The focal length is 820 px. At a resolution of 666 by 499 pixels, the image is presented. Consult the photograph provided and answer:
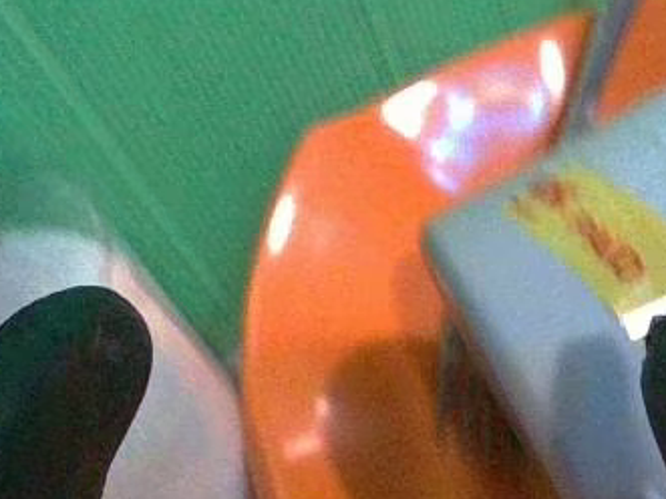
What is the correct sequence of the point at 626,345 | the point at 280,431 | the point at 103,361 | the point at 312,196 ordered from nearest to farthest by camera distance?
the point at 103,361
the point at 626,345
the point at 280,431
the point at 312,196

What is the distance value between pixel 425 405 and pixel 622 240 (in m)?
0.07

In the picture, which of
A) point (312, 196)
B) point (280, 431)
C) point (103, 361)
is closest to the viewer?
point (103, 361)

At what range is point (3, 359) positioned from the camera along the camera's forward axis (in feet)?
0.26

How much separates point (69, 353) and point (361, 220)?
0.16 meters

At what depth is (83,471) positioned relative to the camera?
0.270 ft

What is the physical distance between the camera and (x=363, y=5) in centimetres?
24.6

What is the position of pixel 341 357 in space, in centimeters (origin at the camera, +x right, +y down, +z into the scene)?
(0.2, 2.8, 21.2)

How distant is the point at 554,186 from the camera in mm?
166

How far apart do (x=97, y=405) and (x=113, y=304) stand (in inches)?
0.52

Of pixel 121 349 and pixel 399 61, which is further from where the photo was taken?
pixel 399 61

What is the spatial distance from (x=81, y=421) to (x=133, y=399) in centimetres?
1.6

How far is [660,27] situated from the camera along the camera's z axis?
0.788ft

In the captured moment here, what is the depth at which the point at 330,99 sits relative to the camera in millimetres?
258

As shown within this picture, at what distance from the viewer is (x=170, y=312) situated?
0.20 metres

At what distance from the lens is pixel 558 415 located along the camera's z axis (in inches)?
5.86

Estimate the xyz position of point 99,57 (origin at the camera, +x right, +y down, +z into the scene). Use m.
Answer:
(-0.062, -0.051, 0.217)

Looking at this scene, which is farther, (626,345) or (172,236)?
(172,236)

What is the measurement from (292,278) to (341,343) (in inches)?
0.86

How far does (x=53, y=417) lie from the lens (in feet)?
0.25

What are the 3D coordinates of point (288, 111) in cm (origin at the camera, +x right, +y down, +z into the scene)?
(-1.4, -4.2, 25.3)

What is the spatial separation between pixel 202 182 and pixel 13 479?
0.19 meters

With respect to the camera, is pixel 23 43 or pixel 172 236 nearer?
pixel 23 43
